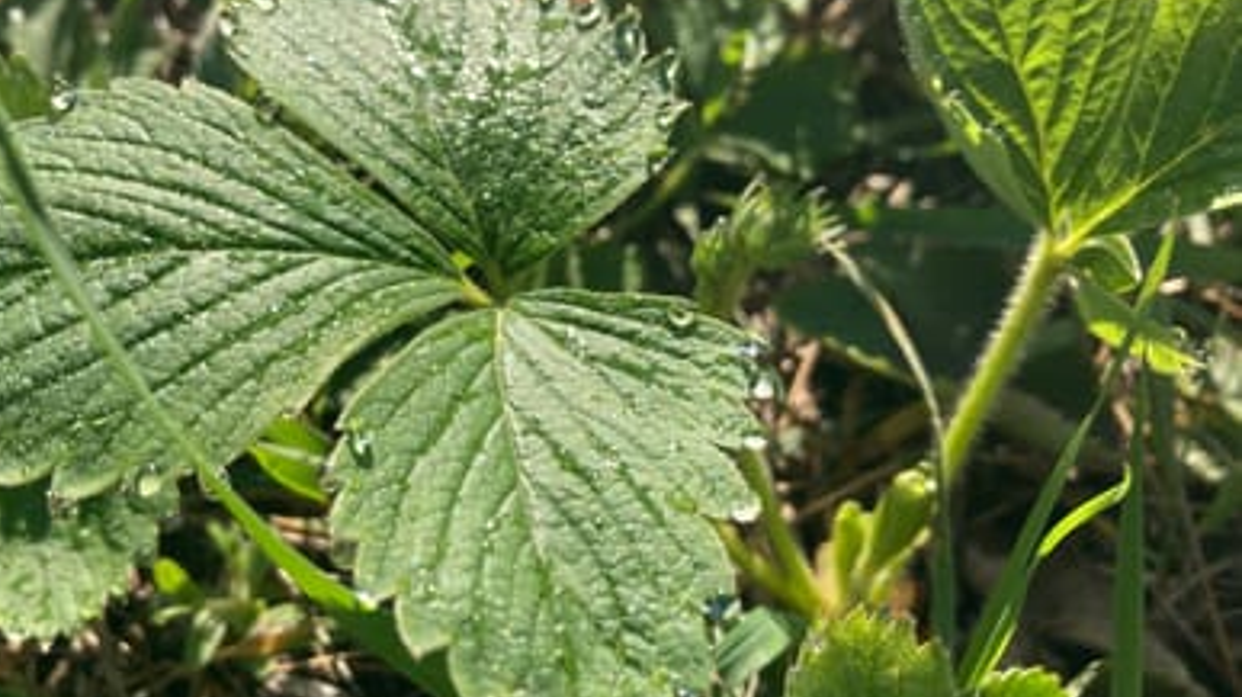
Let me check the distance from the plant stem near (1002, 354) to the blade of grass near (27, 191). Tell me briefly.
About 3.5 inches, straight-line.
